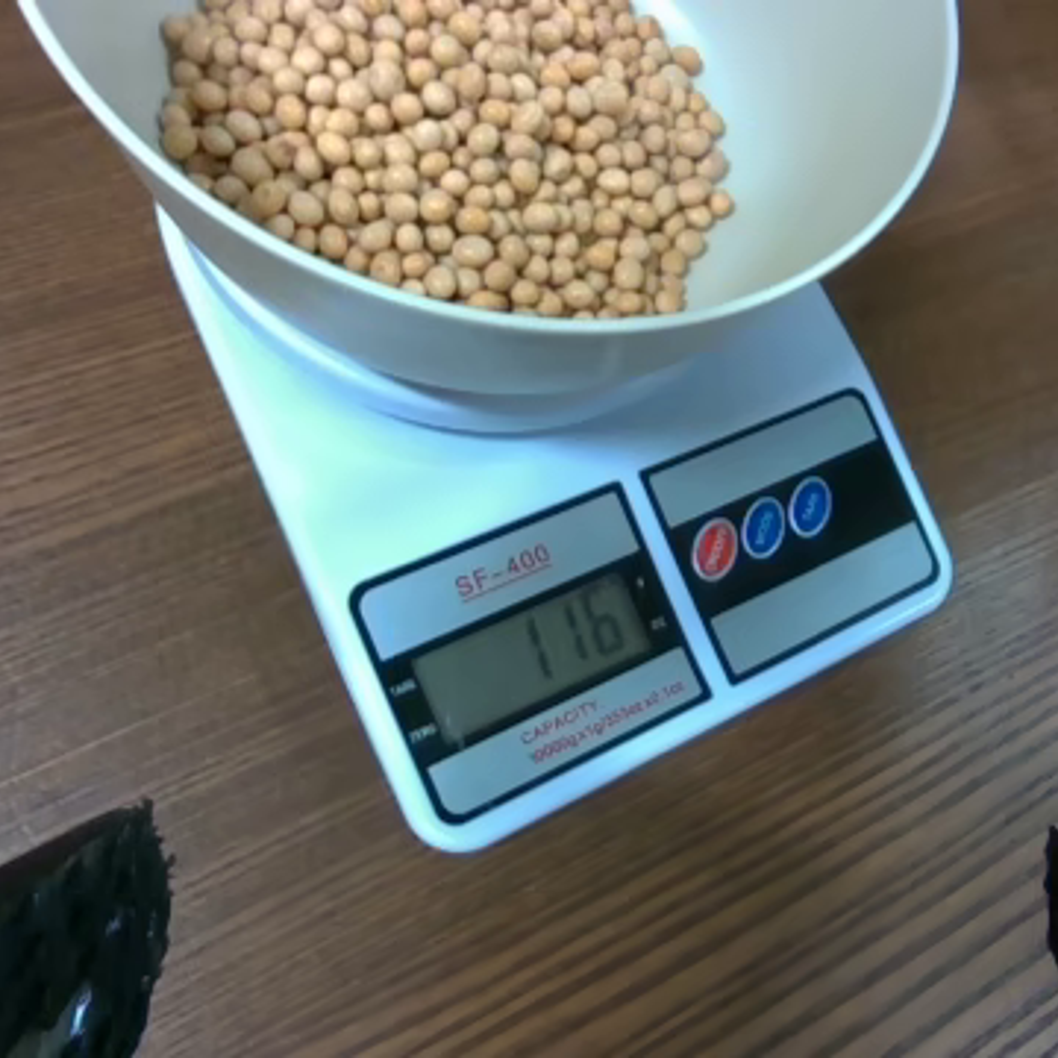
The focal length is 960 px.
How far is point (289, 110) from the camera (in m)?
0.19
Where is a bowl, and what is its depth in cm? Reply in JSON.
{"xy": [827, 83], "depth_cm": 21.4}
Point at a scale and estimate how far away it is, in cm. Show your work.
Pixel: (601, 559)
Edges: (289, 544), (826, 305)
Apparent size = √((826 − 289)² + (544 − 305)²) = 588 px
True size ≈ 14.9 cm
Distance from the camera = focal length × true size / apparent size = 960 × 14.9 / 588 = 24.3 cm
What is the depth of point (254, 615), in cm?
21.9
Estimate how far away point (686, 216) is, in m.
0.23
